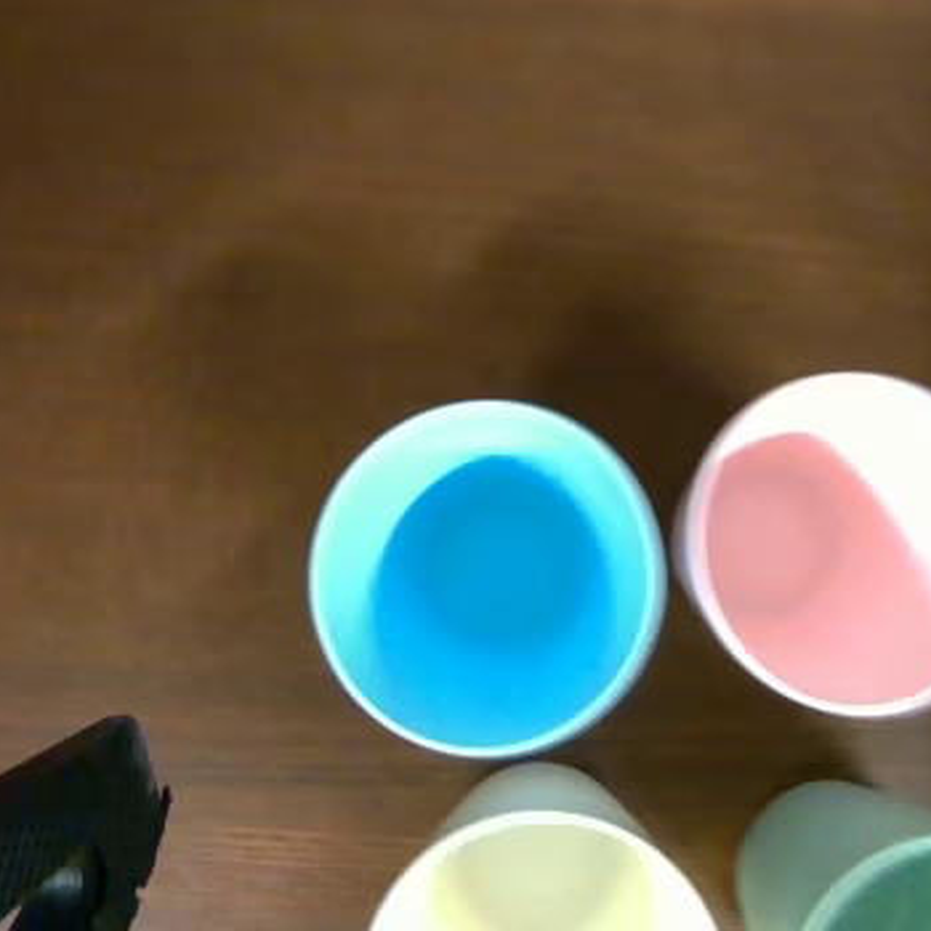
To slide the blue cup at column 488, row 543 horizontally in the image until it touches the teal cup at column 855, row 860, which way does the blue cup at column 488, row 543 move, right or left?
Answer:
right
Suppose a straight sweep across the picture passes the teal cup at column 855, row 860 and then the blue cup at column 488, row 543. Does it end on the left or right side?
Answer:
left
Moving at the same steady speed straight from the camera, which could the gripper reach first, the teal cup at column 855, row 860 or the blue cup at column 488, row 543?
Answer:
the teal cup
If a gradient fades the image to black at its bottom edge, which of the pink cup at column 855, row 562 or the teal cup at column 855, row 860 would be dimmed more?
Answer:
the teal cup
